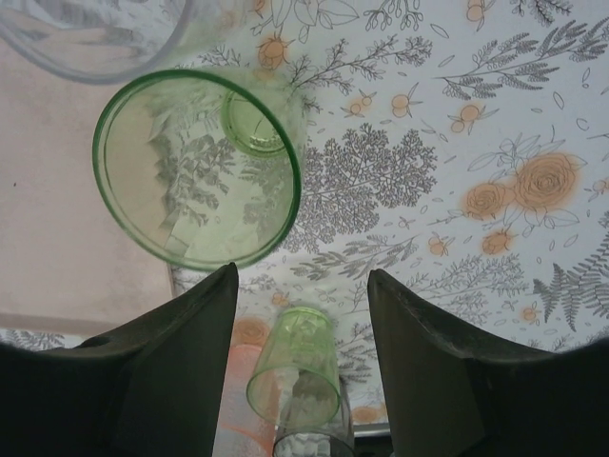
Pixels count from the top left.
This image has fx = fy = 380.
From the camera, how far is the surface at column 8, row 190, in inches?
12.4
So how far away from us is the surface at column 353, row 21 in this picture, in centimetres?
23.5
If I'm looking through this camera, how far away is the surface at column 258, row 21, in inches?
9.5
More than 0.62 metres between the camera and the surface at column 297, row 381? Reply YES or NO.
NO
